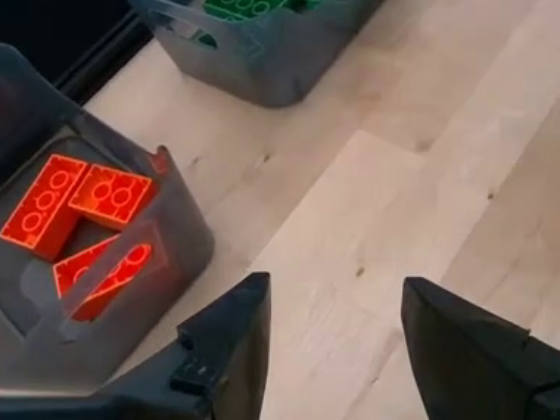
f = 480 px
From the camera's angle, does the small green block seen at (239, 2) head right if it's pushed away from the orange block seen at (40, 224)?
Yes.
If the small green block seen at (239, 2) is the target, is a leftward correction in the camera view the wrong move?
No.
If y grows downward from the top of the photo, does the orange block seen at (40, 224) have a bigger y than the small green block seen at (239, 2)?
Yes.
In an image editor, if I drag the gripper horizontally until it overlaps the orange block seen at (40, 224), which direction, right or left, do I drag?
Left.
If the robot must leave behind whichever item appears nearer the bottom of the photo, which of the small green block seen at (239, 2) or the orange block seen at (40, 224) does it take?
The small green block.
